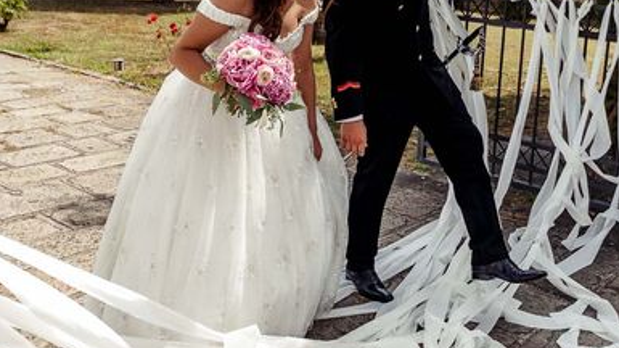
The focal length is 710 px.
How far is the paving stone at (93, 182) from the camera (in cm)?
506.8
